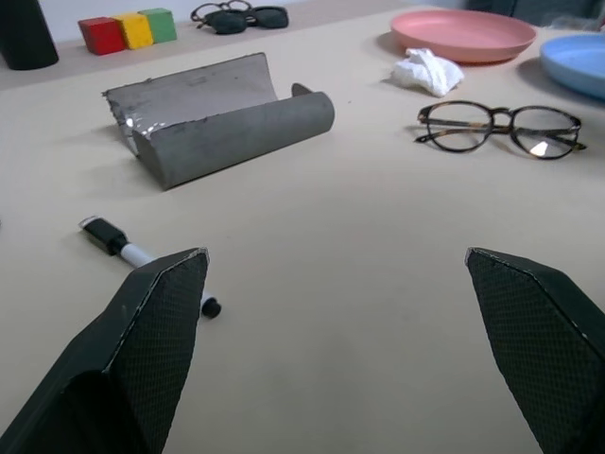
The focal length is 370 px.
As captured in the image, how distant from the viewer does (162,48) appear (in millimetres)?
551

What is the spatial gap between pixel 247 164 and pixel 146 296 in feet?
0.744

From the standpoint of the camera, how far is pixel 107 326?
6.2 cm

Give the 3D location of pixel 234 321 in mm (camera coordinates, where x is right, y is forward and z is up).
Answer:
(-32, 172, -43)

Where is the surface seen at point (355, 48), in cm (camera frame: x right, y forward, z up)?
(7.3, 52.1, 25.2)

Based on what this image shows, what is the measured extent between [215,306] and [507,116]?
12.24 inches

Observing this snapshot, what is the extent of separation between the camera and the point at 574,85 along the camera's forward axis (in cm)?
37.7

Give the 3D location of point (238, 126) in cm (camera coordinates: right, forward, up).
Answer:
(-4.8, 27.6, 7.6)

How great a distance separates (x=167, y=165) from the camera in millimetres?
254

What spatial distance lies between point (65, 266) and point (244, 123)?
0.498 ft

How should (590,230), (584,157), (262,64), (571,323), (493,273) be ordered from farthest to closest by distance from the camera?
(262,64)
(584,157)
(590,230)
(493,273)
(571,323)

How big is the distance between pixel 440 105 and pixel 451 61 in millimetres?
152

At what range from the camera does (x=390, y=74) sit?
43.7 cm

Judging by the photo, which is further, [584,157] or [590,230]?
[584,157]

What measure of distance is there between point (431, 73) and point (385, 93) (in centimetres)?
5.2

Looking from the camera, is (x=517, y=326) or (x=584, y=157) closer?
(x=517, y=326)

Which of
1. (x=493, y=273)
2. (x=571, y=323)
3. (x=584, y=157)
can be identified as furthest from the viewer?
(x=584, y=157)

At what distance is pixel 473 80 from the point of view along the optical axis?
1.361 ft

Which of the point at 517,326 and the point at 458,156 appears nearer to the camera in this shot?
the point at 517,326

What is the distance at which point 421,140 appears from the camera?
12.15 inches

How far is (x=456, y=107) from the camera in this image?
1.177ft

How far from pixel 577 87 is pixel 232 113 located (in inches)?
13.81

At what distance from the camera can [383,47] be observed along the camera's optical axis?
0.522m
